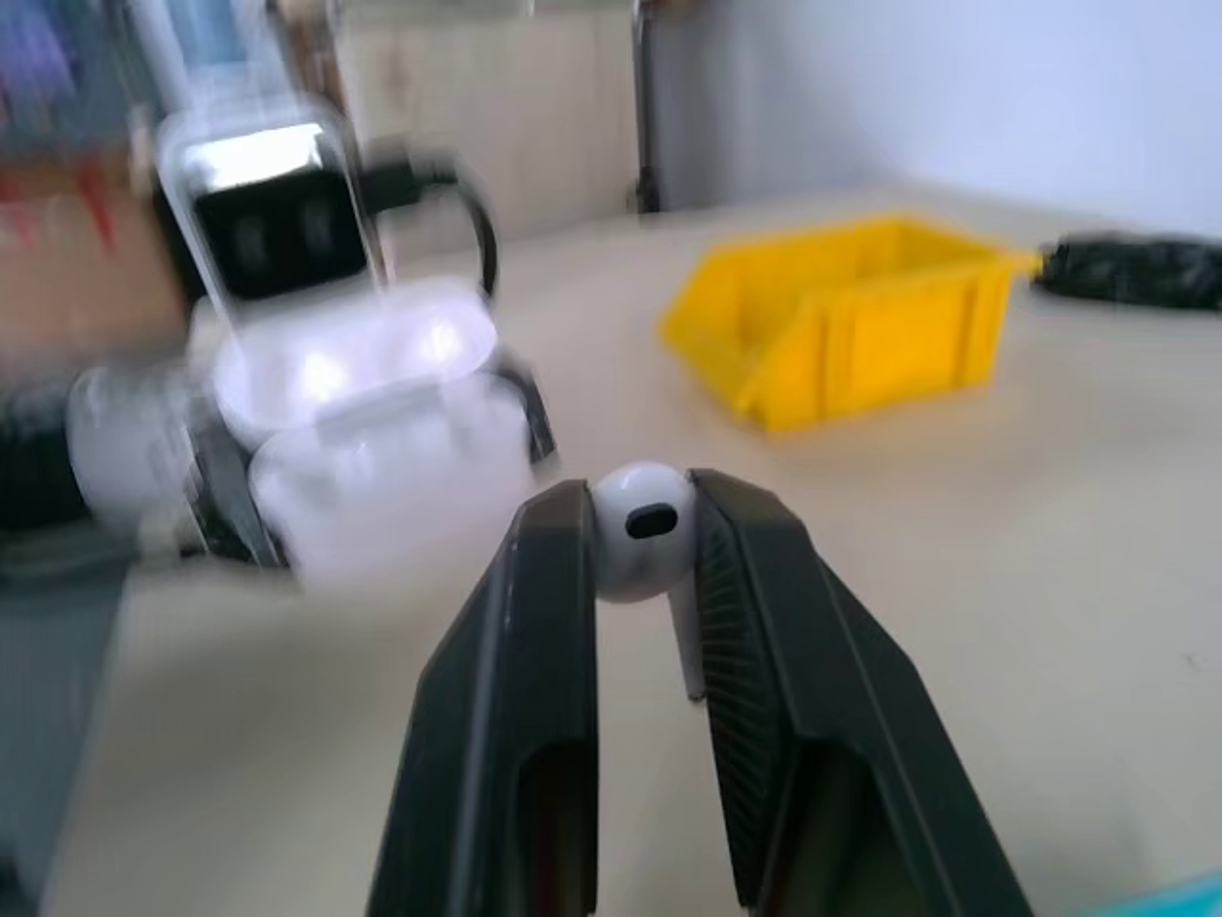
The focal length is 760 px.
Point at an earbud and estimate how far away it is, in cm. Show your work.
Position in the image: (642, 501)
Opposite edges: (641, 463), (649, 596)
Size in pixels = sqrt((649 - 641)^2 + (596 - 463)^2) = 133 px
Physical size ≈ 1.7 cm
Distance = focal length * physical size / size in pixels = 760 * 1.7 / 133 = 9.7 cm
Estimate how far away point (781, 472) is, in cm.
37.4
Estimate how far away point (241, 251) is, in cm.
18.8
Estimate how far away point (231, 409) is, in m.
0.13
